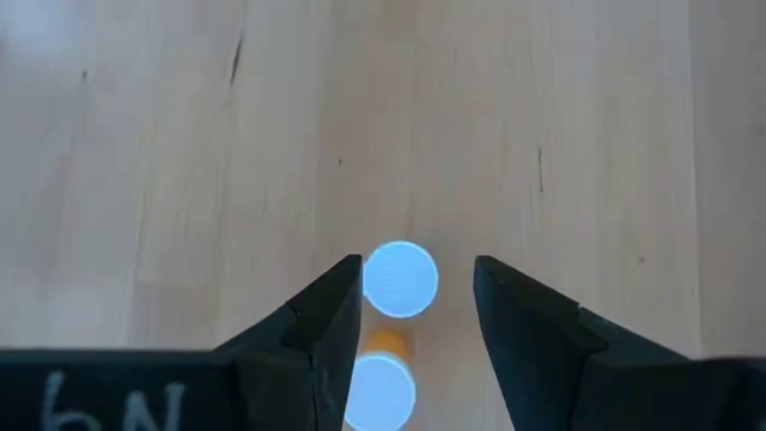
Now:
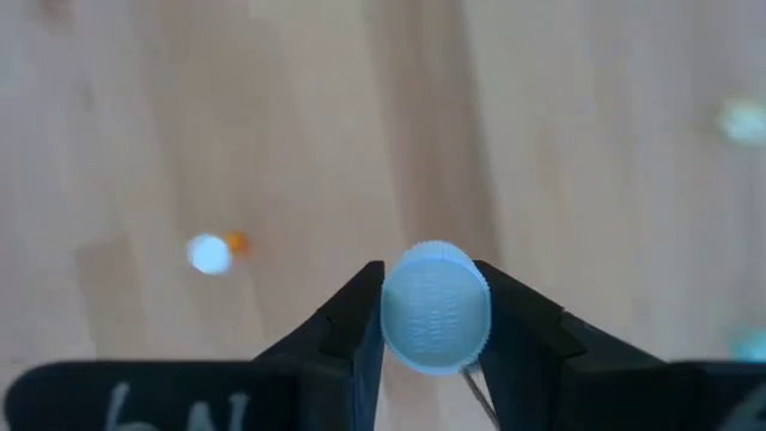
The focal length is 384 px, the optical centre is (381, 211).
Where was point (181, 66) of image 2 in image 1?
[379, 48]
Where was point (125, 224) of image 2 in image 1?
[223, 272]
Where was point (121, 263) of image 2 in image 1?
[197, 336]
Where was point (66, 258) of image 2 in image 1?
[121, 302]
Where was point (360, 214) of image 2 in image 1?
hidden
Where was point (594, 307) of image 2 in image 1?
out of view
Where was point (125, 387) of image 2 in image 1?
on the gripper
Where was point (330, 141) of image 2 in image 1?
[600, 217]
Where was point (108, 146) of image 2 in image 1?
[236, 145]
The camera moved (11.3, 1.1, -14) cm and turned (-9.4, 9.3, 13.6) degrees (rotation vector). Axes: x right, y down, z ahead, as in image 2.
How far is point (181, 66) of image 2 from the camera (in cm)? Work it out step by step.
In image 1: (379, 48)
Lens distortion: small
With the camera's turn undone = (379, 48) rotated by (9.4, -9.3, -13.6) degrees = (262, -24)
Parallax in y = -24 - 66 = -90 px
Pixels from centre = -24 - 211 = -235 px
Depth = (focal length * move down - pixels from centre * move ahead) / parallax = (384 * 1.1 - (-235) * (-14)) / (-90) = (422.4 - 3290) / (-90) = -2867.6 / (-90) = 31.9 cm
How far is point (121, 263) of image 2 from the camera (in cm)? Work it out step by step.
In image 1: (197, 336)
Lens distortion: small
With the camera's turn undone = (197, 336) rotated by (9.4, -9.3, -13.6) degrees = (156, 326)
Parallax in y = 326 - 263 = 63 px
Pixels from centre = 326 - 211 = 115 px
Depth = (focal length * move down - pixels from centre * move ahead) / parallax = (384 * 1.1 - 115 * (-14)) / 63 = (422.4 - (-1610)) / 63 = 2032.4 / 63 = 32.3 cm
